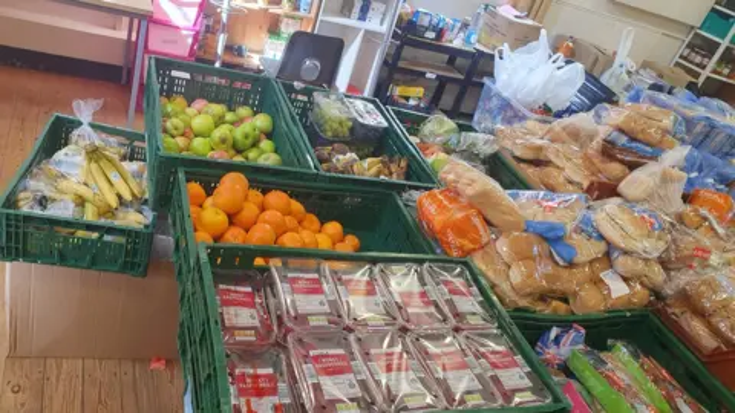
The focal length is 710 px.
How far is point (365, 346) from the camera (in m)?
1.236
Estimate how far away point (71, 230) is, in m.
1.599
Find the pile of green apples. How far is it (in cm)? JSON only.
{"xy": [216, 132], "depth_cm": 192.9}
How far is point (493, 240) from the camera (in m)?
1.600
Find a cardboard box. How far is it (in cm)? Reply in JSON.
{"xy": [91, 312], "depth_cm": 180.4}
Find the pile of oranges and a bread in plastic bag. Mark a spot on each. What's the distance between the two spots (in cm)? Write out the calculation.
Pile of oranges: pixel (261, 217), depth ~ 159.3 cm
Bread in plastic bag: pixel (483, 196), depth ~ 161.4 cm
Offset in the image plane ~ 50.2 cm
Depth offset = 161.4 - 159.3 = 2.1 cm
Total distance = sqrt(offset in the image plane**2 + depth offset**2) = sqrt(50.2**2 + 2.1**2) = 50.2 cm
